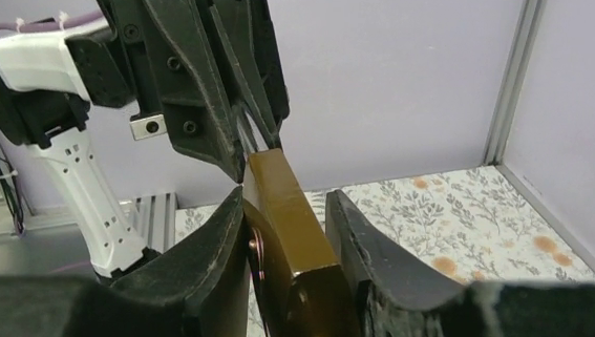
### Estimate the distance from the camera to point (368, 107). [cm]
92.6

### Could you estimate how far point (2, 145) is from the camera? [cm]
80.3

### How far from the camera would you say point (214, 129) is? [cm]
15.8

### What's the spatial distance between point (55, 131) and point (2, 145)? [cm]
38.2

